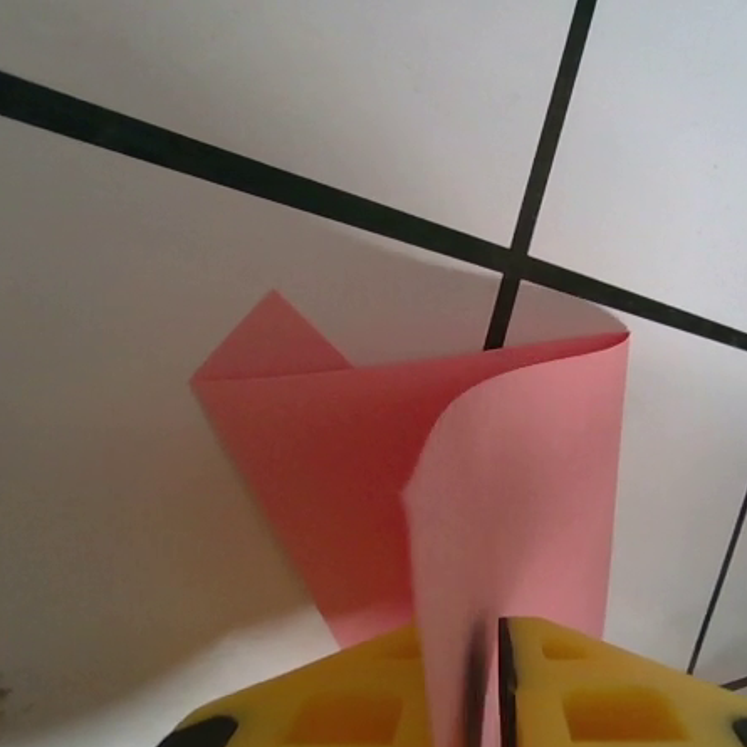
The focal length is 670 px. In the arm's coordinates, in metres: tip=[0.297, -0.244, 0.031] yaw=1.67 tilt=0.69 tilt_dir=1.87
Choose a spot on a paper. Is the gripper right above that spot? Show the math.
Paper: at (368, 454)
Where the gripper would land: (419, 591)
Error right in the image: about -0.006 m
Error up in the image: about 0.026 m
Image right, in the arm's axes = (cos(yaw), sin(yaw)) = (cos(1.67), sin(1.67)) = (-0.099, 0.995)
Image up, in the arm's axes = (-sin(yaw), cos(yaw)) = (-0.995, -0.099)
Move = error right * image right + error up * image up = -0.006 * (-0.099, 0.995) + 0.026 * (-0.995, -0.099) = (-0.025, -0.009) m
Target = tip + move = (0.297, -0.244) + (-0.025, -0.009) = (0.272, -0.253) m
Distance to move = sqrt((-0.025)^2 + (-0.009)^2) = 0.027 m
Lined up (within 0.02 m)? 0.027 >= 0.02, so no
